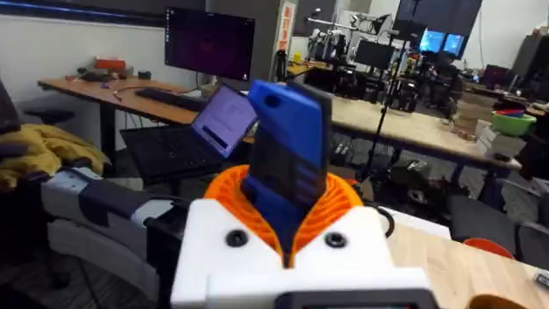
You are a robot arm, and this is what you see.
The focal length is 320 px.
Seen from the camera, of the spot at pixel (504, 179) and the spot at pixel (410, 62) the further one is the spot at pixel (410, 62).
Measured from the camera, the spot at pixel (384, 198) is two hundred fifty-six centimetres away.
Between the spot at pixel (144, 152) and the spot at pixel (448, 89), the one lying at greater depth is the spot at pixel (448, 89).
